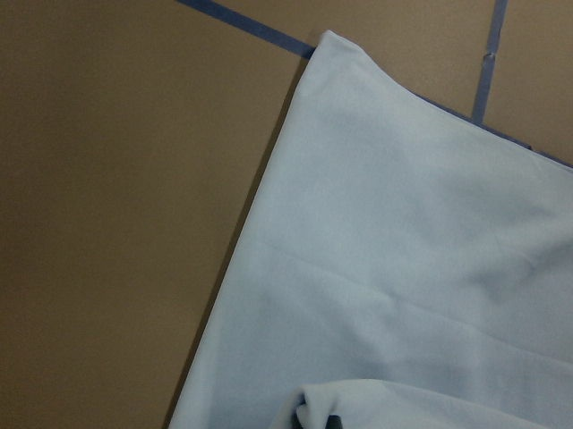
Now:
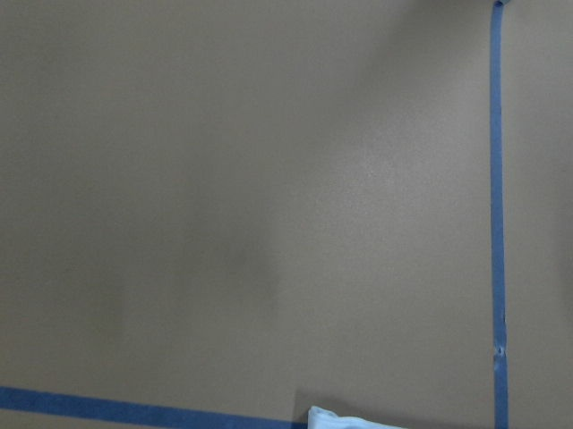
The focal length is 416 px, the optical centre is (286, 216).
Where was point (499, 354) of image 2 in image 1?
[488, 55]
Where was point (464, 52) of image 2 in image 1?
out of view
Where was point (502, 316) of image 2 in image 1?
[498, 27]
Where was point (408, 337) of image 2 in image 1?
[414, 14]
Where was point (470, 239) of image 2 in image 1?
out of view
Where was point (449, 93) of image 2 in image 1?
out of view
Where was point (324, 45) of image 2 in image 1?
out of view
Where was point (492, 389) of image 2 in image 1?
[477, 75]
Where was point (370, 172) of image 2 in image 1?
out of view
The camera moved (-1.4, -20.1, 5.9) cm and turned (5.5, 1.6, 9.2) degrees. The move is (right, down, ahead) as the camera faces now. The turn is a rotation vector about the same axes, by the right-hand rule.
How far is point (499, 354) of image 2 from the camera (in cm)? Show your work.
Match in image 1: (488, 55)
Lens distortion: small
With the camera's turn undone = (488, 55) rotated by (-5.5, -1.6, -9.2) degrees = (443, 73)
Disparity in y = 73 − 354 = -281 px
Pixels from centre = 73 − 216 = -143 px
Depth = (focal length × move down − pixels from centre × move ahead) ÷ disparity = (416 × (-20.1) − (-143) × 5.9) ÷ (-281) = (-8361.6 − (-843.7)) ÷ (-281) = -7517.9 ÷ (-281) = 26.8 cm
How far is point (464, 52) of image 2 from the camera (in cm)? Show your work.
Match in image 1: out of view, so can't triangulate
Estimated depth ≈ 32.9 cm
